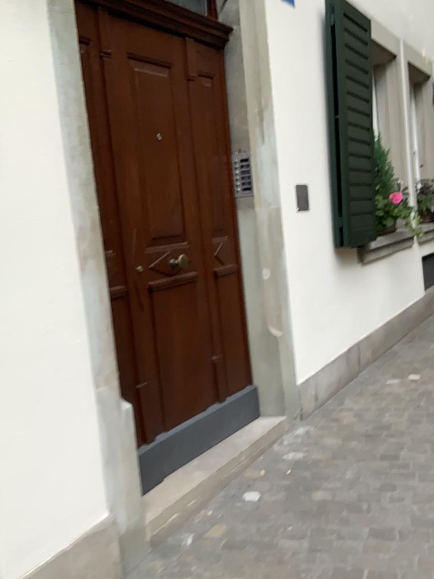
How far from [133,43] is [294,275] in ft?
5.00

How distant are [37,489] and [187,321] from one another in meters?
1.36

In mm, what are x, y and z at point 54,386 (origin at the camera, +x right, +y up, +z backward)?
(-487, -291, -2327)

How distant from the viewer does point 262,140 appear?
389 centimetres

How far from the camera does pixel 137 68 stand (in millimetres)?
3138

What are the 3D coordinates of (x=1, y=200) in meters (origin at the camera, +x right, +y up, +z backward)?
(-0.60, 0.25, -2.15)

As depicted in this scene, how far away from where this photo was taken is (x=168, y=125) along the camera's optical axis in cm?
336

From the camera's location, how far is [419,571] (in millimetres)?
2401

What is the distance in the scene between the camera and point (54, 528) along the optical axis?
2.29 meters

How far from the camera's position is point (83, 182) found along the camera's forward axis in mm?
2501

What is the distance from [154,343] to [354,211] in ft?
7.02

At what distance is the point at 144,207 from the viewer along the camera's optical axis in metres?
3.16

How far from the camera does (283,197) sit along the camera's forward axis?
4.02 m

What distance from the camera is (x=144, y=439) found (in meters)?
2.99

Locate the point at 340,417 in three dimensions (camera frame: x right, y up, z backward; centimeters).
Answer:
(65, -68, -403)

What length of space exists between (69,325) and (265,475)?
1.30 metres

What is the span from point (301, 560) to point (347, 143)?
2973 millimetres
